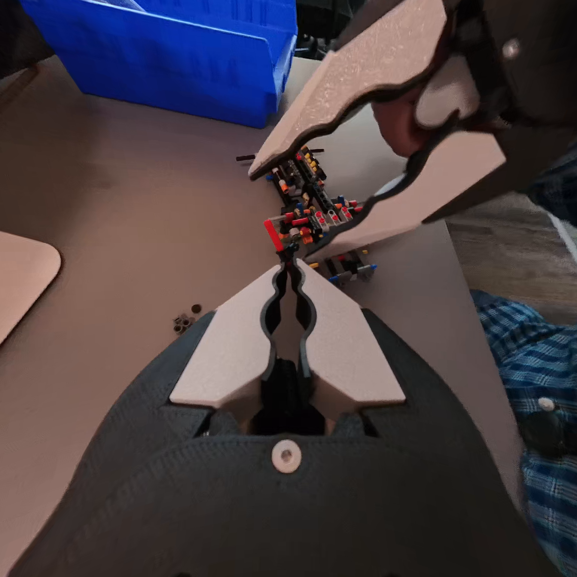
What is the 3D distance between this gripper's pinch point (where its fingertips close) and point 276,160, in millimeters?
57

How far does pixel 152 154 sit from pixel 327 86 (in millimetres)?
291

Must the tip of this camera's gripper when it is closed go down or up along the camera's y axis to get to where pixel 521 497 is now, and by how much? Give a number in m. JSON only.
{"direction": "down", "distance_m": 0.177}

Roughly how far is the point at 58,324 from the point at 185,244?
12.6cm

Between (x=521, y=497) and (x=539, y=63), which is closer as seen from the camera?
(x=539, y=63)

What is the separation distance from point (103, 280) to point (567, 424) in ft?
1.32

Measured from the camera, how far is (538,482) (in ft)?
0.59

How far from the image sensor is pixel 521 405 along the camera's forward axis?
8.61 inches

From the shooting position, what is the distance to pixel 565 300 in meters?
1.24

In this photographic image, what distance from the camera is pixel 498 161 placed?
108 mm

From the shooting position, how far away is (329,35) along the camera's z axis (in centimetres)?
152.5

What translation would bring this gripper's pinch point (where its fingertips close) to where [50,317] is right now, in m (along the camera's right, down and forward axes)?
(-0.204, 0.040, 0.056)

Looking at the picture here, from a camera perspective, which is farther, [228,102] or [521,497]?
[228,102]

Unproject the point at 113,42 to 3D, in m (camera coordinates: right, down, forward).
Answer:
(-0.206, -0.289, 0.285)

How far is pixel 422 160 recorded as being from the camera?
0.374 ft

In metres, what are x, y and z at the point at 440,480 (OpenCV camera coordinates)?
(0.029, 0.036, 0.046)

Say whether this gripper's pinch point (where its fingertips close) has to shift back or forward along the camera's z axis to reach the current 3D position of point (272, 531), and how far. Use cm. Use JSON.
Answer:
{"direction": "back", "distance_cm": 11.2}

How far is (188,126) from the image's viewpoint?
342 mm

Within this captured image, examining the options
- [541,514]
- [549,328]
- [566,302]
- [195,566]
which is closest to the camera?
[195,566]

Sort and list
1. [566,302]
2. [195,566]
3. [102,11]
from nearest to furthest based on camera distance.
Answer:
[195,566] → [102,11] → [566,302]

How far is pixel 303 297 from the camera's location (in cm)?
10.2

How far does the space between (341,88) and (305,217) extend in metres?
0.14

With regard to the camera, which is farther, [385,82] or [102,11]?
[102,11]

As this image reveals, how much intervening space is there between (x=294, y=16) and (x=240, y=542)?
0.58m

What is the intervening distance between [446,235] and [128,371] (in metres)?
0.37

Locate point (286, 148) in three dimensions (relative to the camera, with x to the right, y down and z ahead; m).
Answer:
(-0.001, -0.069, 0.118)

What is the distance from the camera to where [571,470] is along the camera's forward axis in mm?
170
